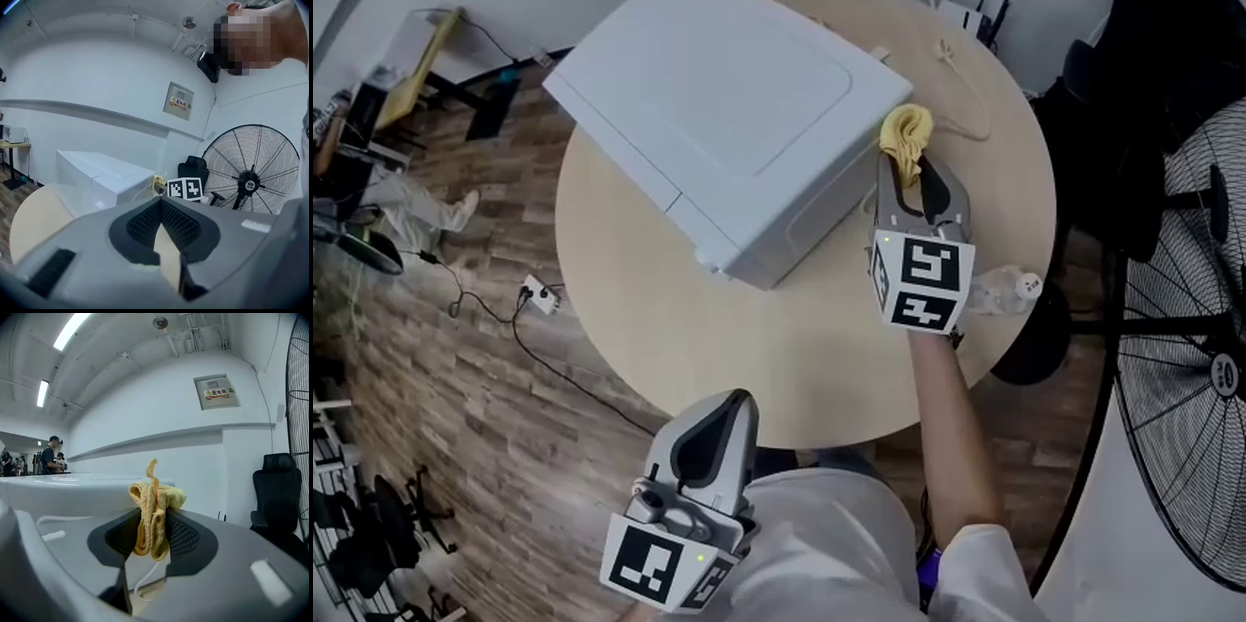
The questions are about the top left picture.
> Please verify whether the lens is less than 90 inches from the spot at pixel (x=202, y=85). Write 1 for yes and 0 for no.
1
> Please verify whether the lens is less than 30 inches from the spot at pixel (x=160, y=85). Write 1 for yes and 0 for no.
0
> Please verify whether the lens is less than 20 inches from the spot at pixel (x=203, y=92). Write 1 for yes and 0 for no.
0
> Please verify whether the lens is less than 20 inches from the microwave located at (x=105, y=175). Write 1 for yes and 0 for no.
1
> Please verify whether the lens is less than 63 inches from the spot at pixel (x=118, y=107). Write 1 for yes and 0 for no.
1
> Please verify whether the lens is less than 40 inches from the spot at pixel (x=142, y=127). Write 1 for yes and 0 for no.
0
